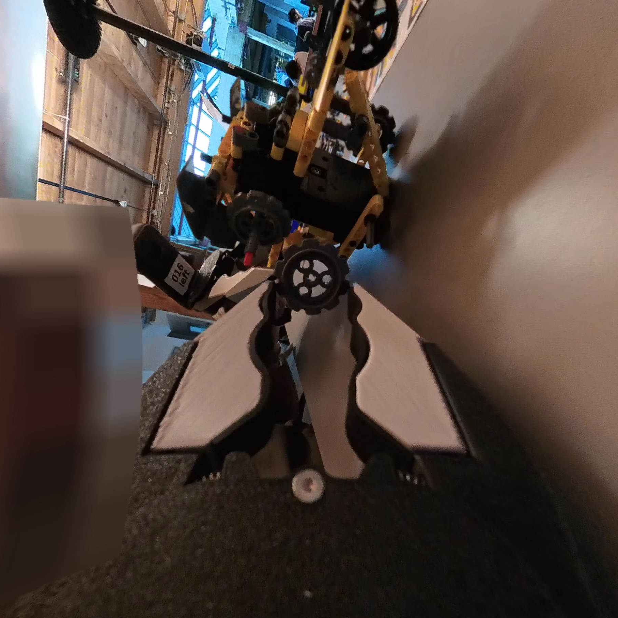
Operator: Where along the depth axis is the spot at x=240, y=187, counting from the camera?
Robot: 7.2 inches
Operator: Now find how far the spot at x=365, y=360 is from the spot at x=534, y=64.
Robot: 5.1 inches
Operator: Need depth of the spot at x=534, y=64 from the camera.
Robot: 4.1 inches
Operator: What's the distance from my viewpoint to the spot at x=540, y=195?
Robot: 3.5 inches
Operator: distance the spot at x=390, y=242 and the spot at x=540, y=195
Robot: 3.9 inches
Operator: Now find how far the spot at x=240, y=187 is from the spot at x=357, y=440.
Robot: 6.7 inches
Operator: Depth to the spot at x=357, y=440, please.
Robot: 3.0 inches
